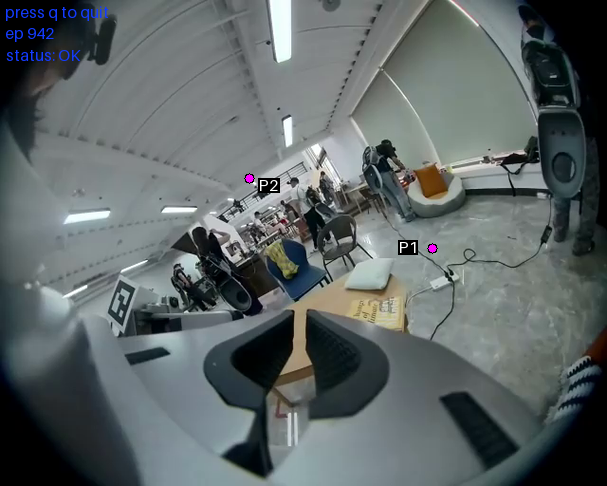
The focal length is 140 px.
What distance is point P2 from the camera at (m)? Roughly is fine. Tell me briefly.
Relative to the camera, point P2 sits at a depth of 4.3 m.

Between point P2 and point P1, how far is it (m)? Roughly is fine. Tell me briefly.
The real-world distance between point P1 and point P2 is approximately 4.9 m.

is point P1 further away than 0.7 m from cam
Yes.

